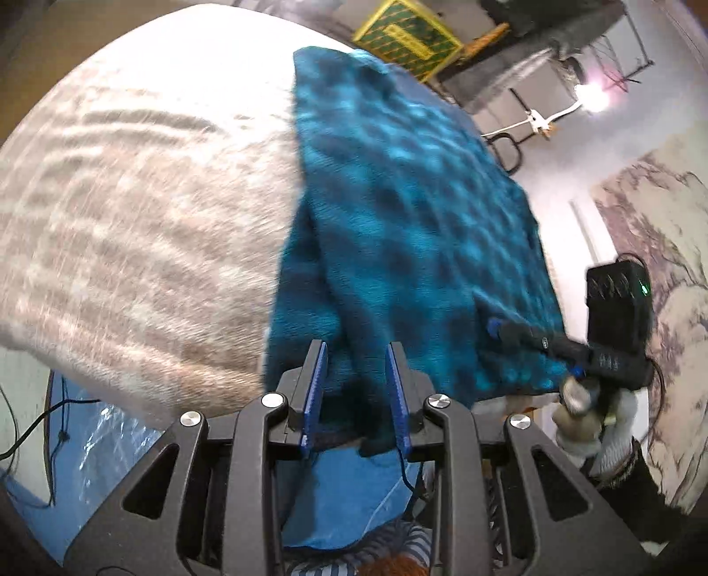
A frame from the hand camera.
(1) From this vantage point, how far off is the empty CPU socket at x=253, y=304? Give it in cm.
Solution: The camera can't see the empty CPU socket from here.
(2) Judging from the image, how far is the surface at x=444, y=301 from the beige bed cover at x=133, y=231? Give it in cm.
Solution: Approximately 23.5 centimeters
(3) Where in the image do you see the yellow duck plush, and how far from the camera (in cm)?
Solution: I can't find the yellow duck plush in this picture.
